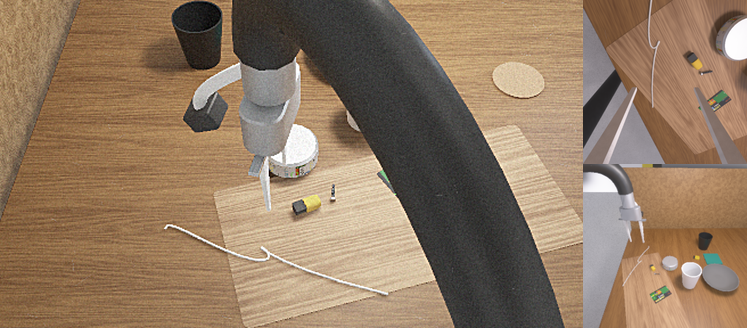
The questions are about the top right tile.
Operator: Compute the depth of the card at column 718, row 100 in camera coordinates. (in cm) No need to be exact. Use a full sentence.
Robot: Looking through the camera, the card at column 718, row 100 is about 33 centimetres away.
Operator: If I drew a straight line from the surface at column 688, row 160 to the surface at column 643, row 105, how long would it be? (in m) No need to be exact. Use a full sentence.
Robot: The estimated distance from the surface at column 643, row 105 to the surface at column 688, row 160 is 0.34 metres.
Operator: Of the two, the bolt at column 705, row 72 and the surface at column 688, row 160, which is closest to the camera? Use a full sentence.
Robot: Of the two, the bolt at column 705, row 72 and the surface at column 688, row 160, the one nearest the camera is the bolt at column 705, row 72.
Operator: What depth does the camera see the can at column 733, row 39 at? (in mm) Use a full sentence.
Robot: From where the picture was taken, the can at column 733, row 39 is about 216 millimetres away.
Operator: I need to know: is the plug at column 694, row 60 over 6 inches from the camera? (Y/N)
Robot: Y
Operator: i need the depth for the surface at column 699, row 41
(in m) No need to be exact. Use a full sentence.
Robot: Relative to the camera, the surface at column 699, row 41 sits at a depth of 0.25 metres.
